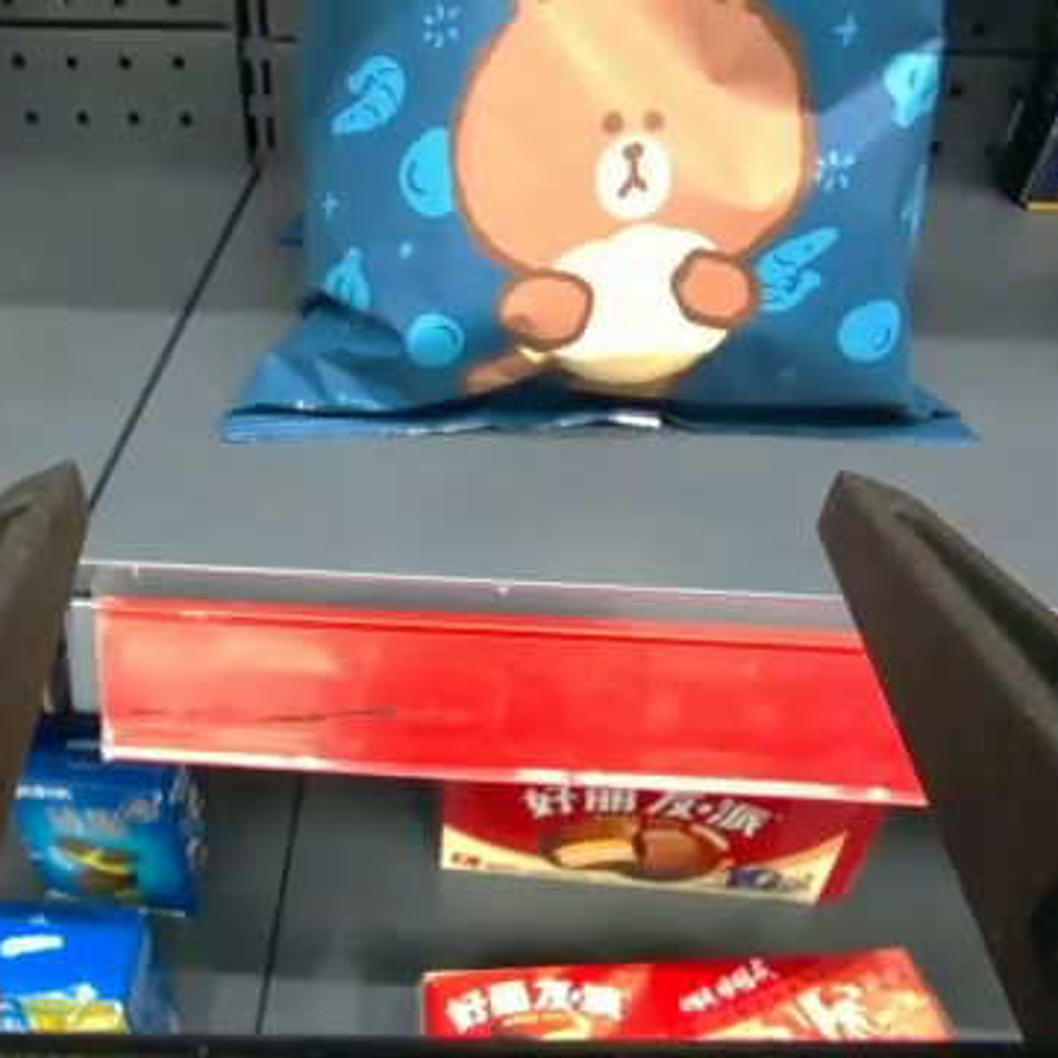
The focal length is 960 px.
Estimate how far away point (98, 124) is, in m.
0.466
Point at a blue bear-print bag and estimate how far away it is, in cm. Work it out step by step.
Pixel: (615, 174)
Edge pixels: (303, 220), (917, 217)
Size in the image = sqrt((917 - 303)^2 + (220 - 217)^2) = 614 px
Physical size: about 17.1 cm
Distance = focal length * physical size / size in the image = 960 * 17.1 / 614 = 26.7 cm
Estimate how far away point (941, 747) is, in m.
0.097
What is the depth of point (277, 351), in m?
0.293
